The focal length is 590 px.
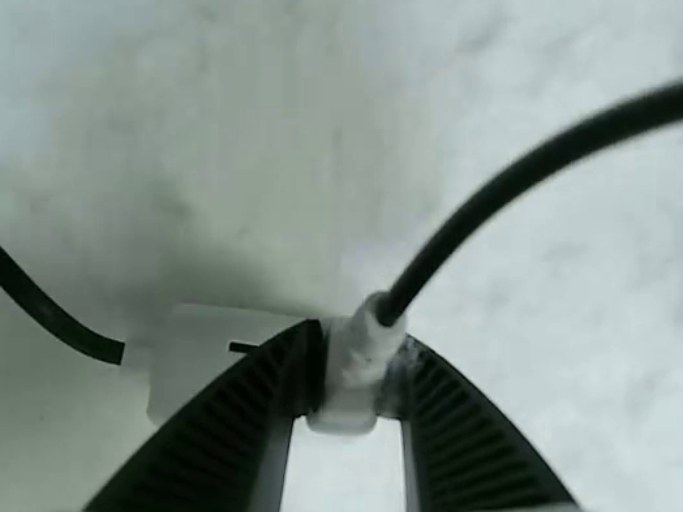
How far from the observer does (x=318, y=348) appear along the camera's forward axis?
0.129m

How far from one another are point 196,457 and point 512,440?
0.167 ft

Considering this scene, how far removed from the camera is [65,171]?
14.1cm

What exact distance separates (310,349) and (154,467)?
1.76 inches

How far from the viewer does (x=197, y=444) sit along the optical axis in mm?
94

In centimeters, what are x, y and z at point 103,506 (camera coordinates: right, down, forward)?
(-3.2, 3.4, 8.1)

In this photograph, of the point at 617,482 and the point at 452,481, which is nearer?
the point at 452,481

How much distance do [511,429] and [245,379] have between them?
0.049 meters

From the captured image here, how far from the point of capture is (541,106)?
13.8 cm

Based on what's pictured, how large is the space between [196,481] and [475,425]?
0.046 m

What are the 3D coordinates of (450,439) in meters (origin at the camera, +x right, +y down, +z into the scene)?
(0.018, 0.031, 0.097)

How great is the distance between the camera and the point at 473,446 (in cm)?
9.5

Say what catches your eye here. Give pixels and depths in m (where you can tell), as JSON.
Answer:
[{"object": "white socket block", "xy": [194, 353]}, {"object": "small white two-prong plug", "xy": [346, 404], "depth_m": 0.122}]

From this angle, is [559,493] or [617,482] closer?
[559,493]

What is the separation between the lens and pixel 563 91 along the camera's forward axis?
13.7 centimetres

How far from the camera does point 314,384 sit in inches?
4.96

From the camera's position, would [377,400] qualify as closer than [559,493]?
No

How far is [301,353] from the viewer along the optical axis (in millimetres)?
121
